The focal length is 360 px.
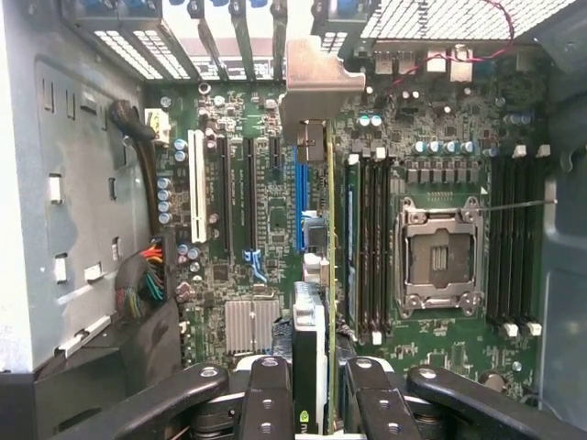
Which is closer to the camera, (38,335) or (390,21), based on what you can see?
(38,335)

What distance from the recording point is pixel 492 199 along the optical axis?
302 millimetres

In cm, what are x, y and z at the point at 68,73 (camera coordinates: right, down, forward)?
(-11.4, -7.7, 18.1)

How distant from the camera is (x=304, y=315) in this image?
127 millimetres

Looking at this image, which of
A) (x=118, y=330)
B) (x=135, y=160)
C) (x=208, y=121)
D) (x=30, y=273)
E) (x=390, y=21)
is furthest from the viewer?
(x=208, y=121)

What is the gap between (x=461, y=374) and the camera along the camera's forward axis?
0.315 m

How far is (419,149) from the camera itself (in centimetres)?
28.8

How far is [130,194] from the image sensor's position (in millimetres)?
256

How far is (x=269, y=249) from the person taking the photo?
29.7 centimetres

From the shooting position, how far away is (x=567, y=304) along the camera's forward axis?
0.285m

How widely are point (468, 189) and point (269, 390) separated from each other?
0.269m

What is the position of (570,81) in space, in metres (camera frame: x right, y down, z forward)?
(0.209, -0.108, 0.269)

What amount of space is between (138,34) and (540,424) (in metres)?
0.230

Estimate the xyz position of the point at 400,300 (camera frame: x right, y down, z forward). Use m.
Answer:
(0.090, 0.064, 0.303)

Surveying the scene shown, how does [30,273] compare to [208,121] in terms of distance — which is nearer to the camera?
[30,273]

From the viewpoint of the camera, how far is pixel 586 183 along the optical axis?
0.268 metres

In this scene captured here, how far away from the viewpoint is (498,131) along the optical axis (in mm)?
297

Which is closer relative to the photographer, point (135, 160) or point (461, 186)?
point (135, 160)

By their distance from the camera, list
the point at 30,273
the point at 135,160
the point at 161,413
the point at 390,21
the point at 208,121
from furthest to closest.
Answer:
1. the point at 208,121
2. the point at 135,160
3. the point at 390,21
4. the point at 30,273
5. the point at 161,413

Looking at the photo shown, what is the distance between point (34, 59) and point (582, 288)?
0.372m

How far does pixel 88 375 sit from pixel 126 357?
0.071 ft

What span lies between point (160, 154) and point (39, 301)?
15.7 cm

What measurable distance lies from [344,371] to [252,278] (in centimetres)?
19.6
